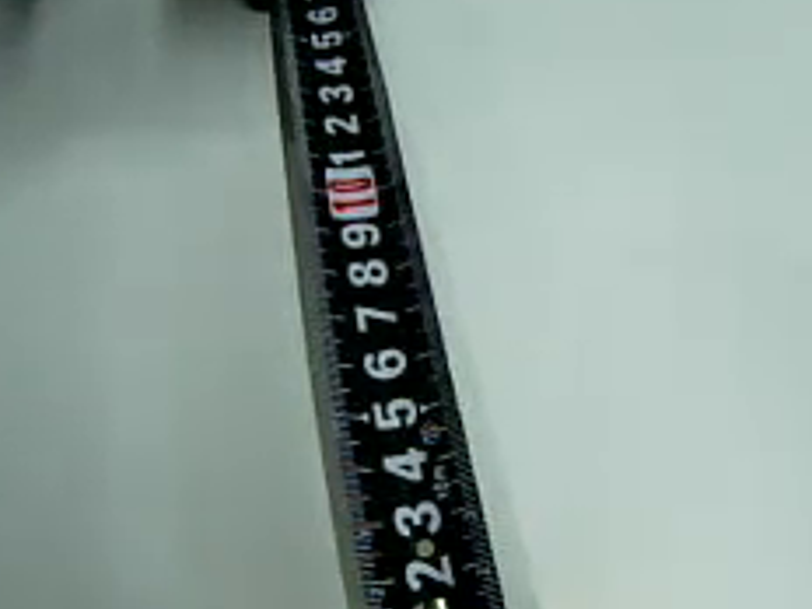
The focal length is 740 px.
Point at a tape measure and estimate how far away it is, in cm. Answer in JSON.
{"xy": [397, 456], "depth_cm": 12.0}
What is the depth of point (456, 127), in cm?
17.3
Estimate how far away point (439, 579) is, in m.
0.109
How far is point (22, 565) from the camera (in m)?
0.131
